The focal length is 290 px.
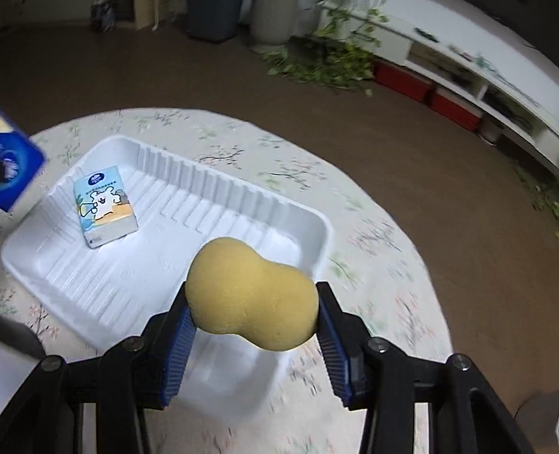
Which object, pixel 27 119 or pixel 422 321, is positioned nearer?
pixel 422 321

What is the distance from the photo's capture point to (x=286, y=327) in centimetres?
9.7

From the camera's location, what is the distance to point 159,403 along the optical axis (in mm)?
62

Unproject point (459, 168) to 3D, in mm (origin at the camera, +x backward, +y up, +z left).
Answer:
(-1226, 278, -896)

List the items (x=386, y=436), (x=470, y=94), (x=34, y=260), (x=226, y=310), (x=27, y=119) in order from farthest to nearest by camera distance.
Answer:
1. (x=470, y=94)
2. (x=27, y=119)
3. (x=34, y=260)
4. (x=226, y=310)
5. (x=386, y=436)

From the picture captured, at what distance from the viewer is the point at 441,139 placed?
52.62 inches

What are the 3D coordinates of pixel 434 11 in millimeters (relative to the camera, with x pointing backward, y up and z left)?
(-1185, 1245, -956)

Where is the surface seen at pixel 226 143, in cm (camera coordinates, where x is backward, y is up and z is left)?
(-34.5, 10.3, 6.5)

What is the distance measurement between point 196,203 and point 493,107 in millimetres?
1803

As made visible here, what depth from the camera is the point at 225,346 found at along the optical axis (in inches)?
8.37

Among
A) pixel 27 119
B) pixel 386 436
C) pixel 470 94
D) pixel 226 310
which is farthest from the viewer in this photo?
pixel 470 94

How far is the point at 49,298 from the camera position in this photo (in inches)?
6.87

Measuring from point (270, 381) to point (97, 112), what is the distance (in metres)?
1.369

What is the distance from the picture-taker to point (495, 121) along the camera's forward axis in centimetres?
134.9

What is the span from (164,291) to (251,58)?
1.637 m

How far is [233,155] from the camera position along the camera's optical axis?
335 mm

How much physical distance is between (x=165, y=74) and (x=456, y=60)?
1.552 m

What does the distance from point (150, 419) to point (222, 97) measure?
1.300 m

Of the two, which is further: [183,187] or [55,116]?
[55,116]

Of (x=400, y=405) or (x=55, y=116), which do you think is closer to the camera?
(x=400, y=405)

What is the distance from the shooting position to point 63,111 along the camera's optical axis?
1.052 meters

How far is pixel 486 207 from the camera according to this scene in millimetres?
1110

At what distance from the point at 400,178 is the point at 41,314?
3.864 feet
